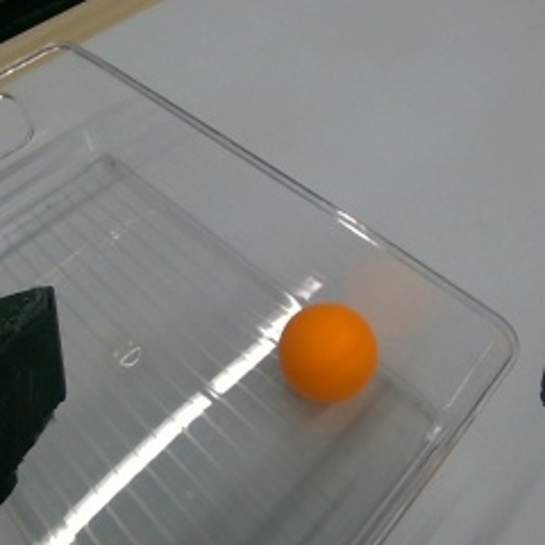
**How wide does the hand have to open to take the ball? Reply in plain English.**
It measures about 0.038 metres.

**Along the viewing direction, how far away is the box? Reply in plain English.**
Approximately 0.248 metres.

